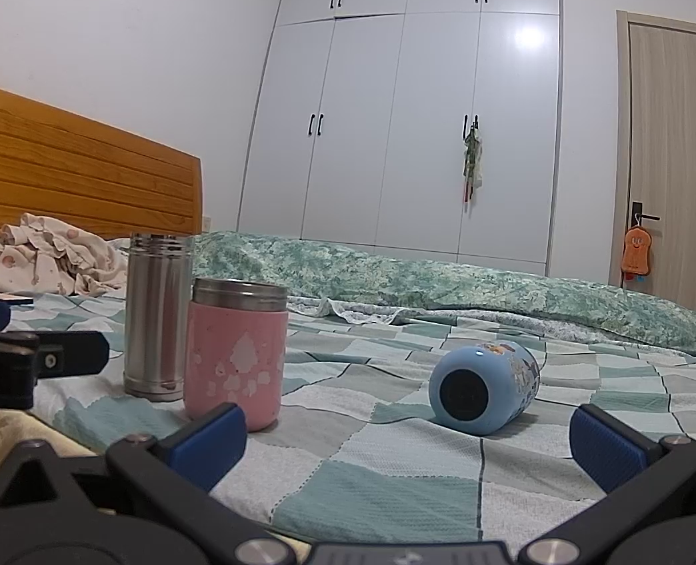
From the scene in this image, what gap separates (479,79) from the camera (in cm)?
232.8

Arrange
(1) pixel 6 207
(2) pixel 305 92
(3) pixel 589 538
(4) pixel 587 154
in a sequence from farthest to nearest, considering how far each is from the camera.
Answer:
(2) pixel 305 92, (4) pixel 587 154, (1) pixel 6 207, (3) pixel 589 538

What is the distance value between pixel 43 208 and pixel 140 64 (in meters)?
0.839

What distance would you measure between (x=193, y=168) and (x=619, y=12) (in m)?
2.351

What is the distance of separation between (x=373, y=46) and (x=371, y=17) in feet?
0.668

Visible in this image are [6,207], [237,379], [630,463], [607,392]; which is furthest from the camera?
[6,207]

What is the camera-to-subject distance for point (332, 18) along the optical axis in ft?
8.752

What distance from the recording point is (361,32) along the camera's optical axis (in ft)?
8.498

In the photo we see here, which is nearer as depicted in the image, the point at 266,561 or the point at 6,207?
the point at 266,561

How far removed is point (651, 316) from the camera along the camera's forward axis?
101.8 cm

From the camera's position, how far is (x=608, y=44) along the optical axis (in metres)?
2.068

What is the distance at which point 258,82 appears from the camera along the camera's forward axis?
281.2 centimetres

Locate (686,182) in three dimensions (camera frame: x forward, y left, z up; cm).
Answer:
(192.6, -158.7, 49.2)

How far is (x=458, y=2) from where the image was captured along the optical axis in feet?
7.787

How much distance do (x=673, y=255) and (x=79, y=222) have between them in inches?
100.38

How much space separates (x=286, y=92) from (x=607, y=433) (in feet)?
9.634

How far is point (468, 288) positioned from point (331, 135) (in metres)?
1.713

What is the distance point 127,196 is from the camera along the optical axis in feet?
6.369

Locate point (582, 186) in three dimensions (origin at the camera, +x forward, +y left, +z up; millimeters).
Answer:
(2129, -1095, 463)

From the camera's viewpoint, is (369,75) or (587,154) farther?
(369,75)

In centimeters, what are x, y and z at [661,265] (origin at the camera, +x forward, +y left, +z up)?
(197.5, -144.5, 8.5)

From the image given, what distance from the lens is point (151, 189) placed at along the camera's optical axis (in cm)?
208.4

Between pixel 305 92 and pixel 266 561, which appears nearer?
pixel 266 561
